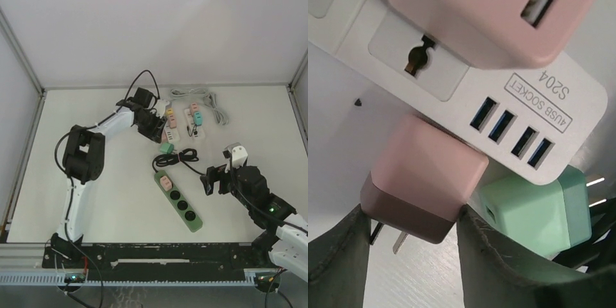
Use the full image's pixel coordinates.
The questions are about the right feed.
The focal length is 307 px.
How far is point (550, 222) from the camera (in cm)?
14.2
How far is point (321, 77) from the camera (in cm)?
12.6
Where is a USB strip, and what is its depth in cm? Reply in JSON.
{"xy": [477, 75], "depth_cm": 10.9}
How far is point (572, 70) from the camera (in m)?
0.116
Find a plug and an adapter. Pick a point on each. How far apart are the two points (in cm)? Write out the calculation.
Plug: at (427, 178), depth ≈ 12.3 cm
Adapter: at (534, 214), depth ≈ 14.0 cm
Offset in the image plane ≈ 5.2 cm
Depth offset = 14.0 - 12.3 = 1.7 cm
Distance = sqrt(offset in the image plane^2 + depth offset^2) = sqrt(5.2^2 + 1.7^2) = 5.5 cm
